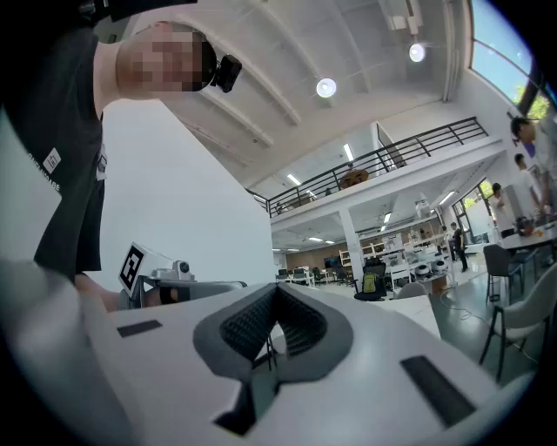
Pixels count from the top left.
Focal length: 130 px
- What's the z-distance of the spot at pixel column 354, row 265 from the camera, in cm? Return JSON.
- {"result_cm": 253.9}
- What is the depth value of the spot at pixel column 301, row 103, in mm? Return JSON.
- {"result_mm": 3733}
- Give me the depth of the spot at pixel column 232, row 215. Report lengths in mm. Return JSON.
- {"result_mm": 1451}
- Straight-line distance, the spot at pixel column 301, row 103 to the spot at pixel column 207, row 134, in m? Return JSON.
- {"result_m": 3.760}
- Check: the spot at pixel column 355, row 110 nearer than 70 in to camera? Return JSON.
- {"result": false}
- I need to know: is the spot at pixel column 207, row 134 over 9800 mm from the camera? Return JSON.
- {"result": false}
